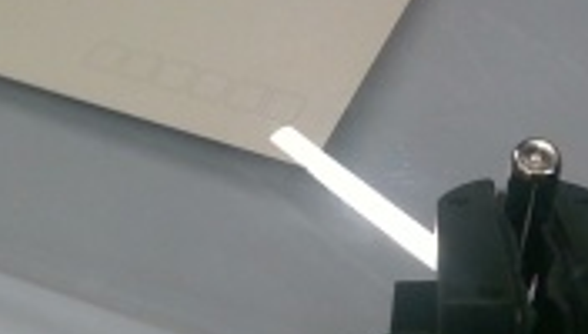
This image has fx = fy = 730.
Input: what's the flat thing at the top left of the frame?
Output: a beige sheet or panel
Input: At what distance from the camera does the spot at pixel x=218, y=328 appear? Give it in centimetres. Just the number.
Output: 16.2
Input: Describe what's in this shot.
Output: A flat beige sheet lies on a grey surface, with a bright white strip reaching its corner from a dark gripper-like part on the right.
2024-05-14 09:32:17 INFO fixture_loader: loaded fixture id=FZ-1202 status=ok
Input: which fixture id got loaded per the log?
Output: FZ-1202
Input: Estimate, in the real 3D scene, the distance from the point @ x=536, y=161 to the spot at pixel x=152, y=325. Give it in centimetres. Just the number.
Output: 10.1
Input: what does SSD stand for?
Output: solid-state drive
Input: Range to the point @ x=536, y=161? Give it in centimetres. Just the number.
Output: 9.2
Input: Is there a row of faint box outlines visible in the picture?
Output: Yes, there is a row of faint box outlines.
